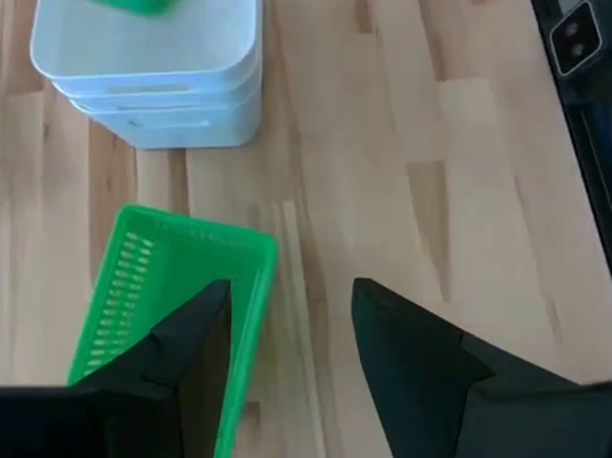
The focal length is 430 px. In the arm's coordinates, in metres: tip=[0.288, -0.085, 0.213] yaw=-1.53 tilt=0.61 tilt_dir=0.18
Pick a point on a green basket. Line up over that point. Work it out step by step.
Green basket: at (171, 251)
Spot straight below the gripper: (301, 325)
Error right in the image ≈ -0.102 m
Error up in the image ≈ 0.058 m
Image right, in the arm's axes = (cos(yaw), sin(yaw)) = (cos(-1.53), sin(-1.53)) = (0.041, -0.999)
Image up, in the arm's axes = (-sin(yaw), cos(yaw)) = (0.999, 0.041)
Move = error right * image right + error up * image up = -0.102 * (0.041, -0.999) + 0.058 * (0.999, 0.041) = (0.054, 0.104) m
Target = tip + move = (0.288, -0.085) + (0.054, 0.104) = (0.342, 0.019) m
Length of the move = sqrt(0.054^2 + 0.104^2) = 0.117 m
Lined up already (within 0.02 m)? 0.117 >= 0.02, so no
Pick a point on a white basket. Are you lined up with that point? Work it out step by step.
White basket: at (107, 51)
Spot straight below the gripper: (301, 325)
Error right in the image ≈ -0.124 m
Error up in the image ≈ 0.176 m
Image right, in the arm's axes = (cos(yaw), sin(yaw)) = (cos(-1.53), sin(-1.53)) = (0.041, -0.999)
Image up, in the arm's axes = (-sin(yaw), cos(yaw)) = (0.999, 0.041)
Move = error right * image right + error up * image up = -0.124 * (0.041, -0.999) + 0.176 * (0.999, 0.041) = (0.171, 0.131) m
Target = tip + move = (0.288, -0.085) + (0.171, 0.131) = (0.459, 0.046) m
Length of the move = sqrt(0.171^2 + 0.131^2) = 0.215 m
Lined up (within 0.02 m)? 0.215 >= 0.02, so no
